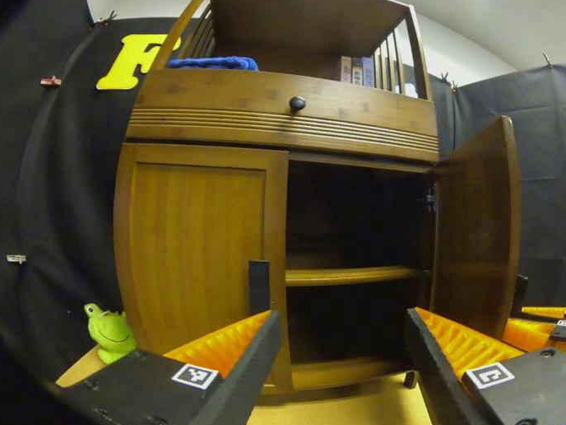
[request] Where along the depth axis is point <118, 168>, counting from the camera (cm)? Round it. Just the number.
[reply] 37
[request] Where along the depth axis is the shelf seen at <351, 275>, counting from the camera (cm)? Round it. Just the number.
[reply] 42
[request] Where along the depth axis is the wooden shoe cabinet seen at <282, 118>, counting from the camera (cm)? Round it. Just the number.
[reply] 40
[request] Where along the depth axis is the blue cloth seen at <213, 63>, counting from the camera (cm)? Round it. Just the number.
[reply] 43
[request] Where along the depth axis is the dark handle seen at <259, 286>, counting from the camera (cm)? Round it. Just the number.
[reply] 37
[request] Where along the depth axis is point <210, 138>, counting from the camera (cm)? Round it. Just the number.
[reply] 39
